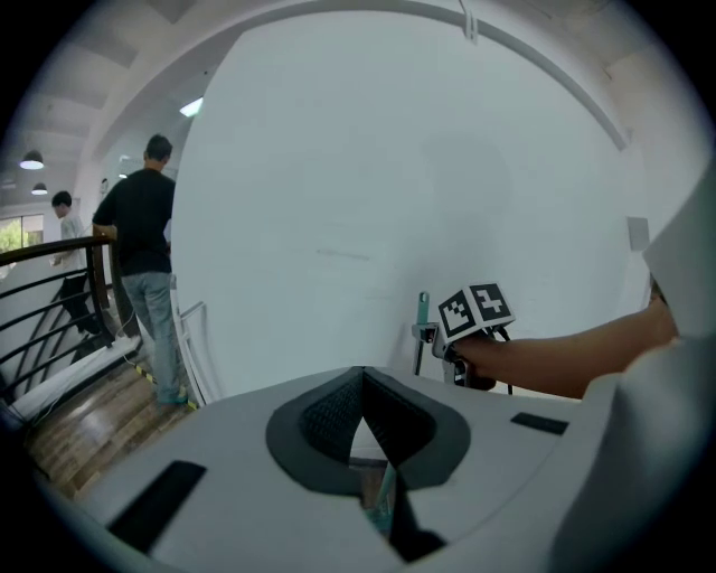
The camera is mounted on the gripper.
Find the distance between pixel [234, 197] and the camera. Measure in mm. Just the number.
392
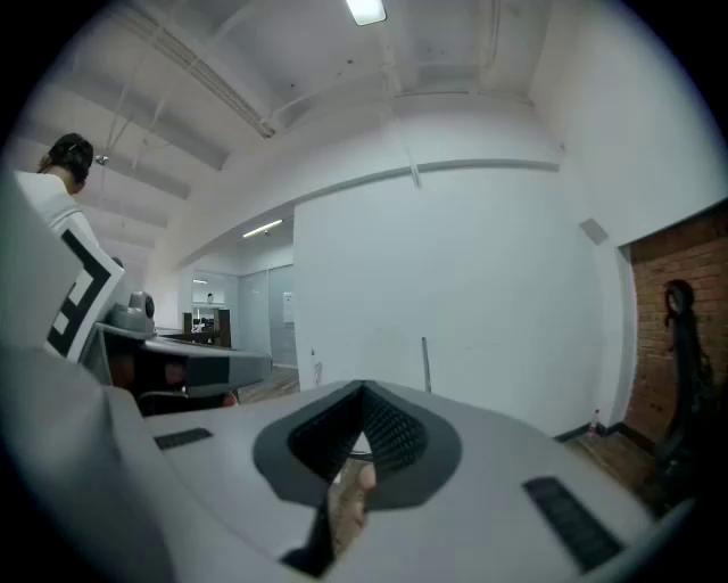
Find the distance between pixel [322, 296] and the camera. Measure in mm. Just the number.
1175
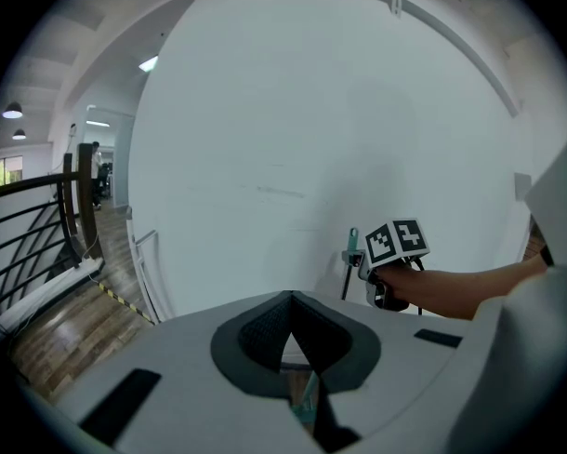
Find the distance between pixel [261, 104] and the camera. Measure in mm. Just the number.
317
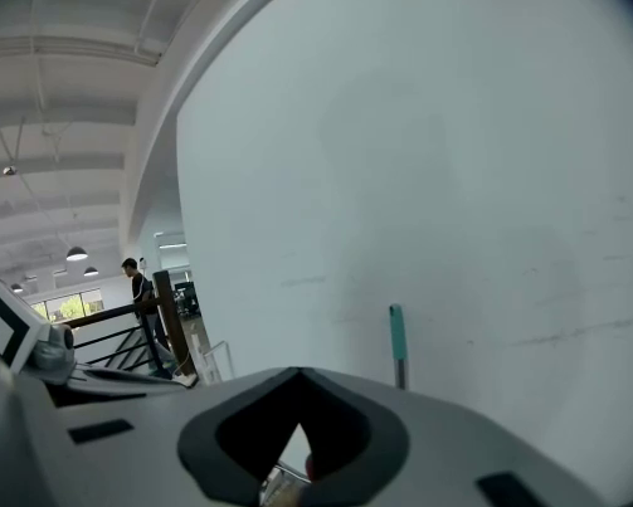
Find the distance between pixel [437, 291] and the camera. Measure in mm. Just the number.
292
